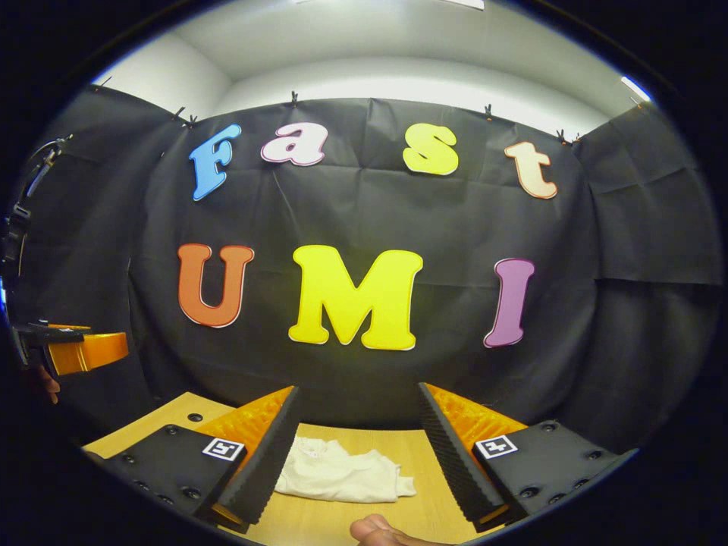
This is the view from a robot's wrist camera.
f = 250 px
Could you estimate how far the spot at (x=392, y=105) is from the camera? ~749 mm
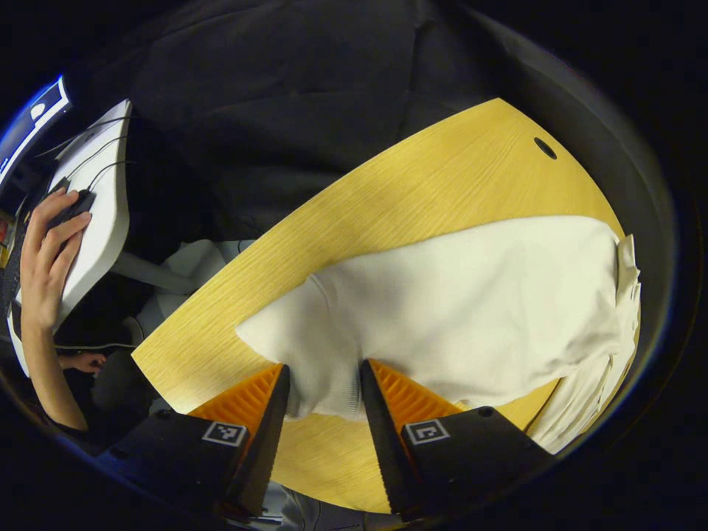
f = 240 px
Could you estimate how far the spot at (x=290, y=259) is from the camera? ~163 mm
